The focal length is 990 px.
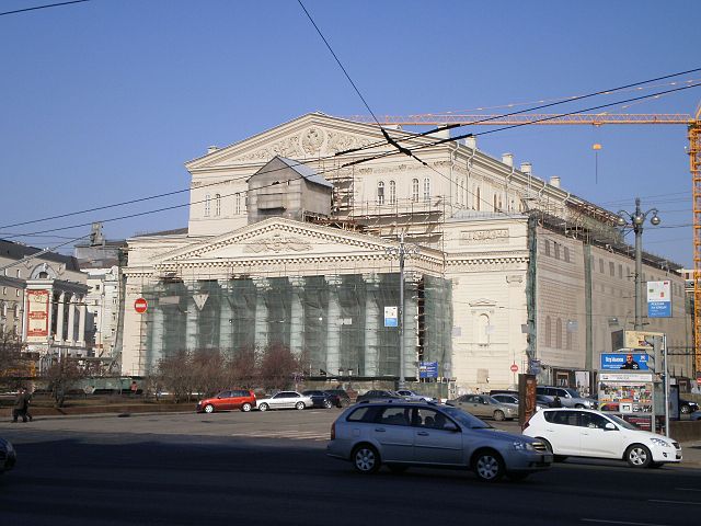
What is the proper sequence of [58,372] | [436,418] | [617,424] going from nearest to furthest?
[436,418], [617,424], [58,372]

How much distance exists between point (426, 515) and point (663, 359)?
19334 mm

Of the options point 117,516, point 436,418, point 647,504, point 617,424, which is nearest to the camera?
point 117,516

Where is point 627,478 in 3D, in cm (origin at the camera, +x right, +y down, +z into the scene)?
(683, 532, 2444)

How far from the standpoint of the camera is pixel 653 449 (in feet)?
91.1

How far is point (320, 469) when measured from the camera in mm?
24266

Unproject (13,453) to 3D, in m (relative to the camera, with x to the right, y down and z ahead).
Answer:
(-6.90, 3.90, 20.28)

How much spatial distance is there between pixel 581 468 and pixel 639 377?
8.24 metres

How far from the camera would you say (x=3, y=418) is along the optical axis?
168 ft

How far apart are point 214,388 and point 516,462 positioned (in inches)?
2115

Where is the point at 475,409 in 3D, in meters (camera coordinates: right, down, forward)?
(7.26, 8.47, 57.28)

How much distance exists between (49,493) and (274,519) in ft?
17.5

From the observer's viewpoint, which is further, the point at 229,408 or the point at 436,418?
the point at 229,408

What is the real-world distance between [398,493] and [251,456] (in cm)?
1035

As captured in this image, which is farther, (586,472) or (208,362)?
(208,362)

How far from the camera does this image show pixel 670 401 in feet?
128

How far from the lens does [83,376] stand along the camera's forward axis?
63.7 m

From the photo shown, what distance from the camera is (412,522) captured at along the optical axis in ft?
49.8

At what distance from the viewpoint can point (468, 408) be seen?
56938mm

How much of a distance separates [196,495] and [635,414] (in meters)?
21.0

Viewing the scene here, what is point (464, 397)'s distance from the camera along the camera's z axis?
58438mm

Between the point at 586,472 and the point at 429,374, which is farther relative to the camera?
the point at 429,374

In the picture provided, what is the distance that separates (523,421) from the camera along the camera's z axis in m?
36.6
